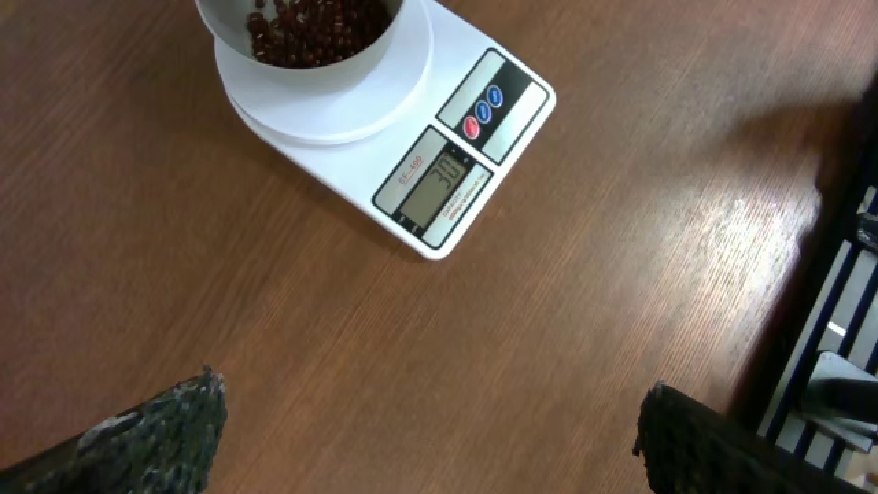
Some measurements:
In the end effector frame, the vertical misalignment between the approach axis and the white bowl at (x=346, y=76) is 4.8 centimeters up.
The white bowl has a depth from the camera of 25.8 centimeters.
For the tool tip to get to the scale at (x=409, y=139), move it 2.0 centimeters left, 0.6 centimeters up and 23.0 centimeters forward.
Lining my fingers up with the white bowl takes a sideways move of 5.4 centimeters left.
